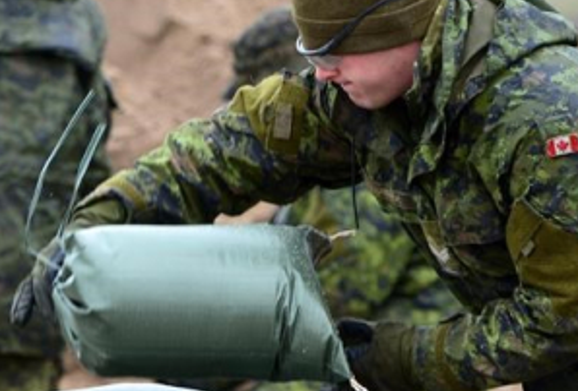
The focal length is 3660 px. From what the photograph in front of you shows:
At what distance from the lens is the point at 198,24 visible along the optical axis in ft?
49.8

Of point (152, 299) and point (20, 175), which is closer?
point (152, 299)

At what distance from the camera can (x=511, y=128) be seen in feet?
21.8

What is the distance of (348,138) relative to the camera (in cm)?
740

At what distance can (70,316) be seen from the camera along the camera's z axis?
6.57 meters

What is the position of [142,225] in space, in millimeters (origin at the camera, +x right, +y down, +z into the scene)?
(-278, 57, 6968)

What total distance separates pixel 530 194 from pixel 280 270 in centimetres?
51

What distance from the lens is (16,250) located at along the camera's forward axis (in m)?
10.2

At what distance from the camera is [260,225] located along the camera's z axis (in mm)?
7142

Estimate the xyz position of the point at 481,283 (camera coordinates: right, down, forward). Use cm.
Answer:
(38, 17, 725)

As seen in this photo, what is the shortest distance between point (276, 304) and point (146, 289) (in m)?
0.30

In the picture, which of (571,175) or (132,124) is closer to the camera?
(571,175)

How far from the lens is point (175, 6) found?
604 inches

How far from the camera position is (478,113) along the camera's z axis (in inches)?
265

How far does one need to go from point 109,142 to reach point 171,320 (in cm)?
647

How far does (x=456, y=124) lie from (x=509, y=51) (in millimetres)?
176

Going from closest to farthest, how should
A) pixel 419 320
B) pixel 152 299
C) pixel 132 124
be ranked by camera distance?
pixel 152 299 < pixel 419 320 < pixel 132 124

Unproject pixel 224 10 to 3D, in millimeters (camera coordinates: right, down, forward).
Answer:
(-274, -782, 15493)

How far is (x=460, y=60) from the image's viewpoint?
263 inches

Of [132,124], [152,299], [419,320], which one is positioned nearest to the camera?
[152,299]

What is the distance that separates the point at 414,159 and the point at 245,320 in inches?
19.3

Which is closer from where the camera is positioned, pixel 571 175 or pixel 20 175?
pixel 571 175

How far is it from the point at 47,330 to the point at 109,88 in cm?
98
